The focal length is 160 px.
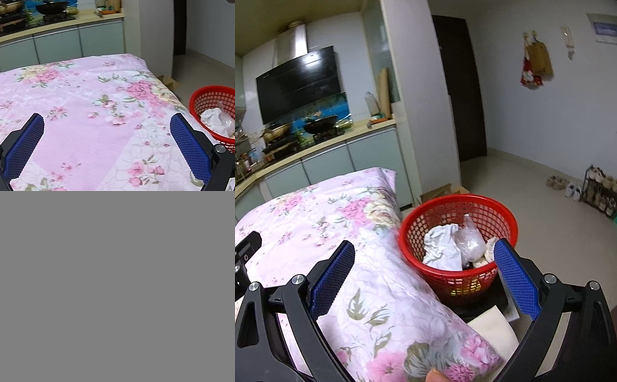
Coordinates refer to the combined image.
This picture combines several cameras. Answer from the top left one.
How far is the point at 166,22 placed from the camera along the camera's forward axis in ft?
3.466

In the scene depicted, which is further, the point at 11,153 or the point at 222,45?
the point at 222,45

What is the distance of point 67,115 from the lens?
314mm

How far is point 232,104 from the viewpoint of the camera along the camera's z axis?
1.202ft

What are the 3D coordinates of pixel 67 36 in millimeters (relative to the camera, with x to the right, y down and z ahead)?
(-381, -446, 1107)

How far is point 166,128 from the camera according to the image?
0.266 m

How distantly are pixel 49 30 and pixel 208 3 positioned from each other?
203.0 cm

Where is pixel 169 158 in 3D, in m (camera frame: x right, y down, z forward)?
(0.078, 0.095, 0.213)

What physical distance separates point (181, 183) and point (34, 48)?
4.027 feet

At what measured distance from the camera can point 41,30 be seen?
101.1 centimetres

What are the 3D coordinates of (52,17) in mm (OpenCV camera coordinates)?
(-594, -698, 1212)

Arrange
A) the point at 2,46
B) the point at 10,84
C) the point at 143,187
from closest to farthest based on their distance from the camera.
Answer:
the point at 143,187
the point at 10,84
the point at 2,46

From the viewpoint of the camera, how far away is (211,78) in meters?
1.685

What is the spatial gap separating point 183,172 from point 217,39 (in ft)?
7.196

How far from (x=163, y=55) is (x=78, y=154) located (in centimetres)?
113.2

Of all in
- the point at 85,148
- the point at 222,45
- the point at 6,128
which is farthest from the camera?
the point at 222,45

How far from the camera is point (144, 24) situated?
101.1 cm

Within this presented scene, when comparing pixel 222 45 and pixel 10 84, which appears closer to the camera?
pixel 10 84

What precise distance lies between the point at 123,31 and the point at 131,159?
1.209m

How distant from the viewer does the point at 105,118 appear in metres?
0.305

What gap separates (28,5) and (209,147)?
1.806m

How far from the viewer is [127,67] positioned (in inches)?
19.16

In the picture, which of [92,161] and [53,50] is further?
[53,50]
